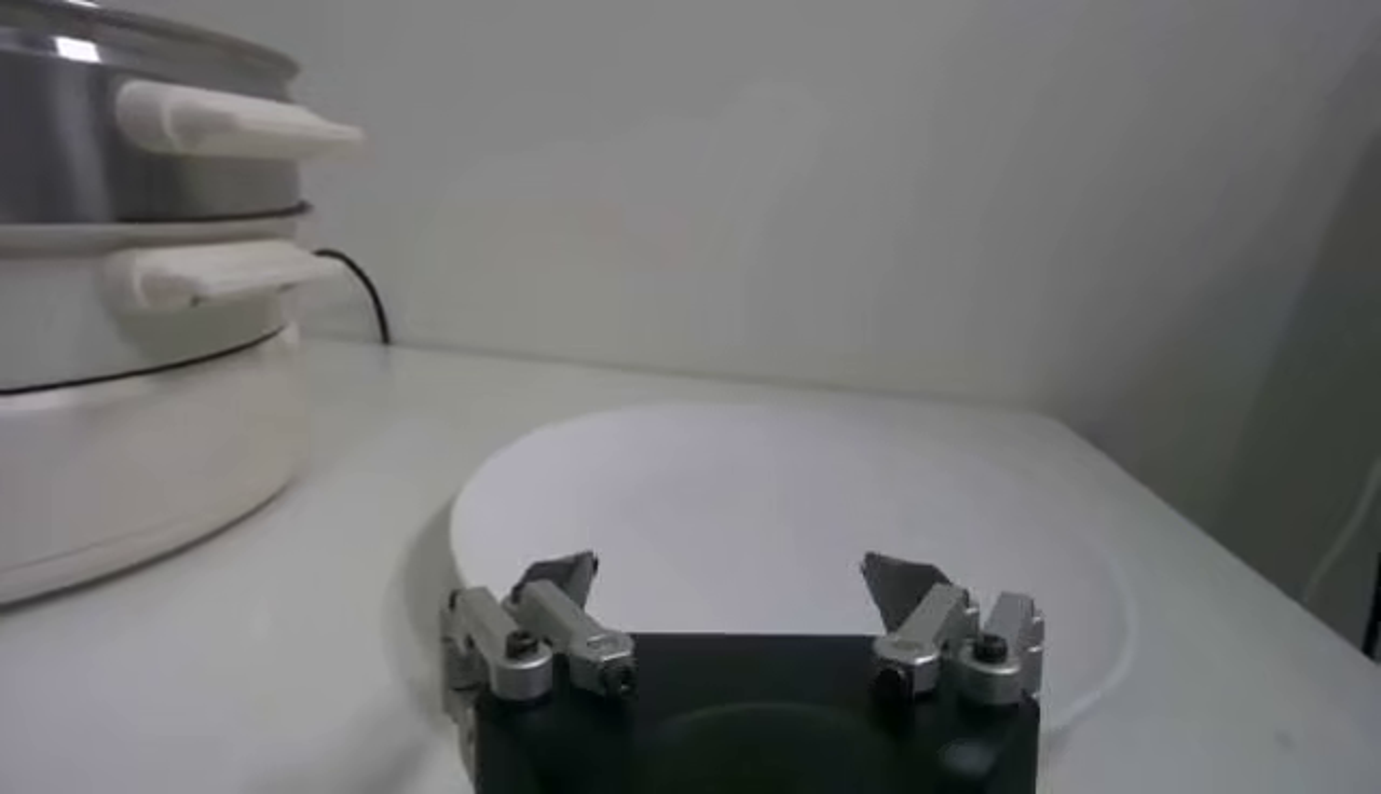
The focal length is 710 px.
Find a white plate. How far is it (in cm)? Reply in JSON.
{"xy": [730, 503], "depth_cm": 40.8}
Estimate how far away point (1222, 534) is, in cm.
68.5
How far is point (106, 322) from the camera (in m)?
0.265
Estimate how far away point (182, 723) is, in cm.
23.1
